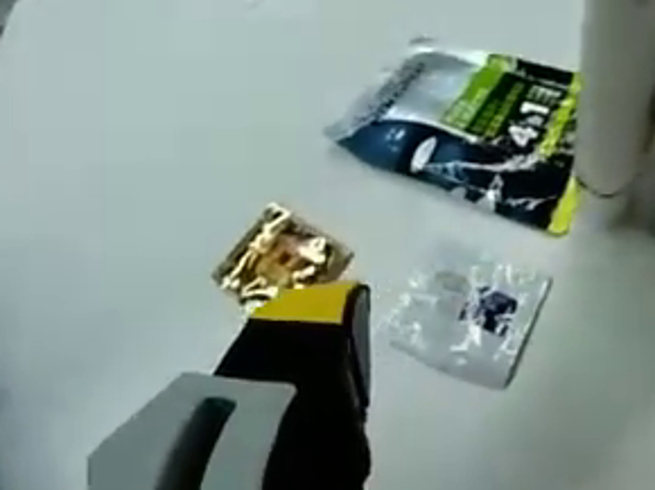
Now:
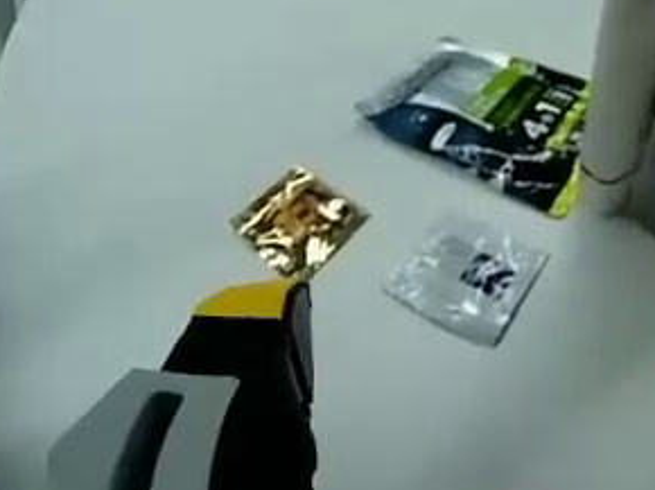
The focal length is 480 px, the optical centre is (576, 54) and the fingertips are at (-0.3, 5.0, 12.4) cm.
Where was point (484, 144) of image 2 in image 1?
[469, 159]
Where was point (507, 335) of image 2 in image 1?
[516, 374]
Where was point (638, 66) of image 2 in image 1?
[633, 67]
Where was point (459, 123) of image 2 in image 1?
[439, 136]
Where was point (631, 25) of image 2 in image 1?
[622, 22]
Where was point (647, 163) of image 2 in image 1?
[650, 171]
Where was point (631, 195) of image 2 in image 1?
[635, 202]
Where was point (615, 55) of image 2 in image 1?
[606, 56]
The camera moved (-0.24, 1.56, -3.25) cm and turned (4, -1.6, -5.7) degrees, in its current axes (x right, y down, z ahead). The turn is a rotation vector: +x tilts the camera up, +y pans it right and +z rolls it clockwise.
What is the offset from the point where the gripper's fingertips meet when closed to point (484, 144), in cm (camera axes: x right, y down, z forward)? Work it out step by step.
Same point in image 1: (469, 159)
Lens distortion: small
Without the rotation = (469, 159) rotated by (-4, 1.6, 5.7) degrees = (470, 183)
Disparity in y = 183 - 144 = 39 px
Pixels from centre = 183 - 54 = 129 px
Depth = (focal length * move down - pixels from centre * move ahead) / disparity = (480 * 1.56 - 129 * (-3.25)) / 39 = (748.8 - (-419.25)) / 39 = 1168.05 / 39 = 29.9 cm
Right of the camera ~ -5.9 cm
Down from the camera ~ 5.8 cm
Offset = (right, down, depth) - fingertips = (-5.9, 5.8, 29.9) - (-0.3, 5.0, 12.4) = (-5.6, 0.8, 17.5) cm
Would closing now pinch that exact spot? no
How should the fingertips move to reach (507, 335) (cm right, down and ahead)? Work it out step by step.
Same point in image 1: (516, 374)
Lens distortion: too large to triangulate
Depth by eye ~ 19.9 cm
Right of the camera ~ -3.3 cm
Down from the camera ~ 13.4 cm
Offset = (right, down, depth) - fingertips = (-3.3, 13.4, 19.9) - (-0.3, 5.0, 12.4) = (-3.0, 8.4, 7.5) cm
Would closing now pinch that exact spot? no
